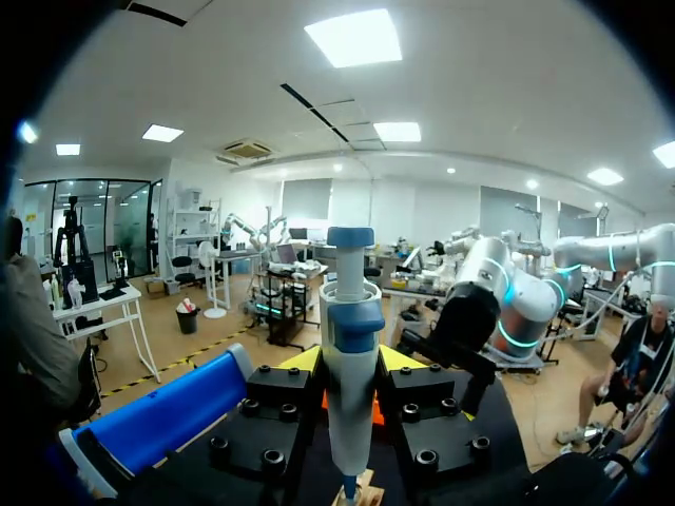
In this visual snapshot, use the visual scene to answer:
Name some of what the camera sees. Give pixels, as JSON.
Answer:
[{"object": "pipette", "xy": [348, 316]}]

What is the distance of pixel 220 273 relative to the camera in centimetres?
398.9

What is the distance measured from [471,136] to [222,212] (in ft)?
17.051

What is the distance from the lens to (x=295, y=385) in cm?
7.7

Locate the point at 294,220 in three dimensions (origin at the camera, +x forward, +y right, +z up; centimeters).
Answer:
(617.8, -152.1, 121.8)

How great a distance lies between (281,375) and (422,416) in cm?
5.9

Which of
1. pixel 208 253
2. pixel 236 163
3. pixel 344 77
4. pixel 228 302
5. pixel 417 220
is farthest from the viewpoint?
pixel 417 220

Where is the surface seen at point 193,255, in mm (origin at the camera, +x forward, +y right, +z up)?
(3619, -3020, 156)

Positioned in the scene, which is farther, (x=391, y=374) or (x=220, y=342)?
(x=220, y=342)

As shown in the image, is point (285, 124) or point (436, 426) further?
point (285, 124)

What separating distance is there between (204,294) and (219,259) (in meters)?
1.152

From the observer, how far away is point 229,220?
2.423 m

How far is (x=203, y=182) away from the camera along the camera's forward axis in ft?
12.917

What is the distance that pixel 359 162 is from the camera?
4.141 metres

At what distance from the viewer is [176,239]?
11.341 feet

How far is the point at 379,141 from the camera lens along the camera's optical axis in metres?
3.187

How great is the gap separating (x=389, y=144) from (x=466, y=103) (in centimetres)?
174.8

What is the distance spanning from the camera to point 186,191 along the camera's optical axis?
347.6 cm
